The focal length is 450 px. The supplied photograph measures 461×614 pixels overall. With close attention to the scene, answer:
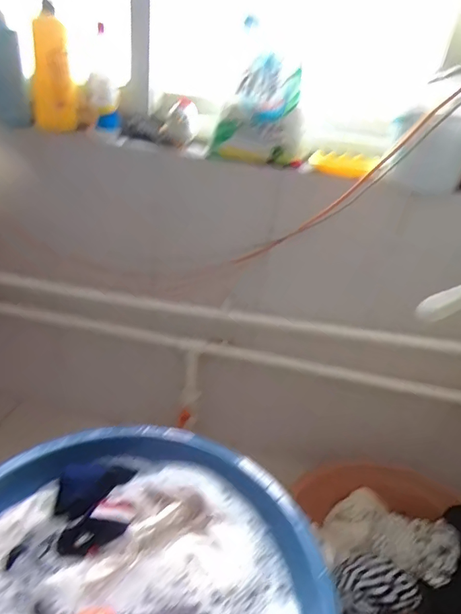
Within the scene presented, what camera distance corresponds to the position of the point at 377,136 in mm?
898

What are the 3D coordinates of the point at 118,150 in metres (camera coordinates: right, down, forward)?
(-0.248, -0.346, 0.976)

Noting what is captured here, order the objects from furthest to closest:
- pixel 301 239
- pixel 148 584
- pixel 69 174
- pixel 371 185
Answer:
pixel 69 174
pixel 301 239
pixel 371 185
pixel 148 584

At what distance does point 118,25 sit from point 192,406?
2.820ft

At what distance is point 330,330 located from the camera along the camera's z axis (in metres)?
1.045

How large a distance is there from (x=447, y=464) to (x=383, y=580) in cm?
49.5

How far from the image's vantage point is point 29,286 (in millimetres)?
1228

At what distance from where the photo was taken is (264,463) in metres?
1.322

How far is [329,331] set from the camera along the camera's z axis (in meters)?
1.048

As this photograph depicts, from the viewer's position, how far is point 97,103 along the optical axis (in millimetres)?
856

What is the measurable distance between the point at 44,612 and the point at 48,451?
0.686 ft

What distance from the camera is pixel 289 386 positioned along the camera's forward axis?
120.3 cm

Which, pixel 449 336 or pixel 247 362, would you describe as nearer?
pixel 449 336

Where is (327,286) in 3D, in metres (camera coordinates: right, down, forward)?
(0.208, -0.043, 0.963)

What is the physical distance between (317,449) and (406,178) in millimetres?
831

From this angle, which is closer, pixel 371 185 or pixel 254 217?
pixel 371 185

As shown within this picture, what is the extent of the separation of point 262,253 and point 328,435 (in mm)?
651

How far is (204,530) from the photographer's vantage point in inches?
24.88

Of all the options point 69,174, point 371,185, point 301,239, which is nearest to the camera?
point 371,185

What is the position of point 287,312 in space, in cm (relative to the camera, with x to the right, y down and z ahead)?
(12.8, 1.2, 101.8)

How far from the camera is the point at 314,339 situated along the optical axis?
107.5cm

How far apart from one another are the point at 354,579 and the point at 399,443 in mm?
506
